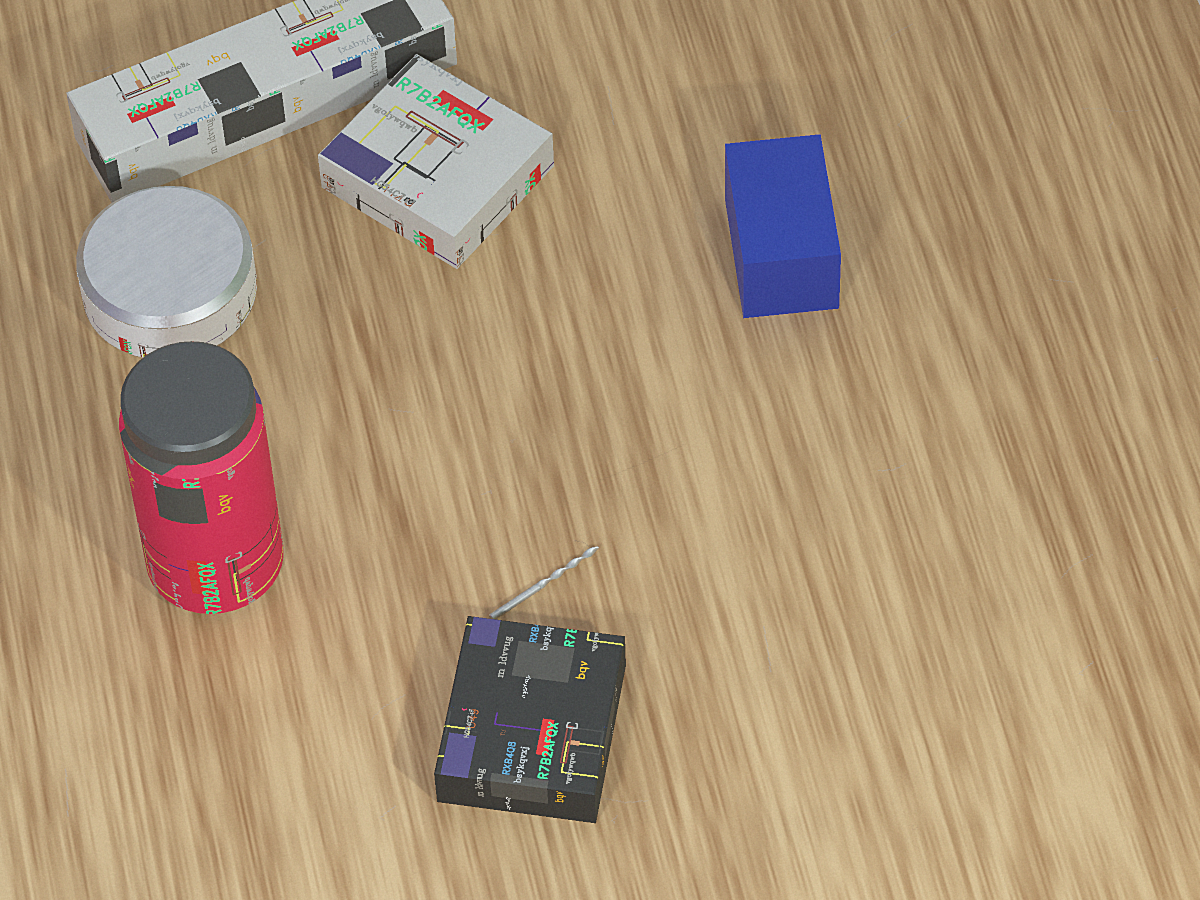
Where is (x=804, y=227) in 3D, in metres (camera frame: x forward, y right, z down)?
(2.190, 0.098, -0.107)

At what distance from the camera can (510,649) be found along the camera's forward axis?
6.831 feet

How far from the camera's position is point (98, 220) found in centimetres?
221.4

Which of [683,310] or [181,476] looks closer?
[181,476]

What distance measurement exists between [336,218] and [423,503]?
0.573 ft

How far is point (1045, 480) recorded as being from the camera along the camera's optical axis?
2.16m

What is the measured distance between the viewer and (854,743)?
81.98 inches

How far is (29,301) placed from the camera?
223.1 cm

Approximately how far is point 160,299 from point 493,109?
19.7 cm

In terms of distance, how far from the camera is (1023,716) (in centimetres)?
208.8

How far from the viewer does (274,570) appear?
212.5 cm

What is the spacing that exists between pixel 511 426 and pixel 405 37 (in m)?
0.22

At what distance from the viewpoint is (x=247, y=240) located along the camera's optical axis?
2.21 metres

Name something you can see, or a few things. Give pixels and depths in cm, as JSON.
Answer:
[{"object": "box", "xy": [436, 160], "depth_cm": 223.8}]

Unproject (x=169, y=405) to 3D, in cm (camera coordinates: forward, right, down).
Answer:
(202.5, -19.1, -2.0)

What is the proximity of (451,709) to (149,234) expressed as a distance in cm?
30.3

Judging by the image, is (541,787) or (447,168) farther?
(447,168)

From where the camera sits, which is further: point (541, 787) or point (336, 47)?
point (336, 47)
